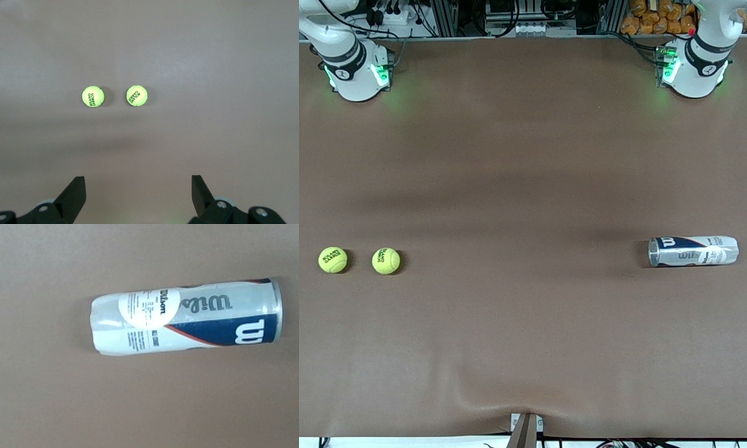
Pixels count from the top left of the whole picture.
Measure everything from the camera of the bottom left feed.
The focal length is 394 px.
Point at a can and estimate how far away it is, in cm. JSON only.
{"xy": [185, 317], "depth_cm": 43.3}
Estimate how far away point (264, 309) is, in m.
0.425
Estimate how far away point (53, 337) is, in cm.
52.7
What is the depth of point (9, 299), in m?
0.515
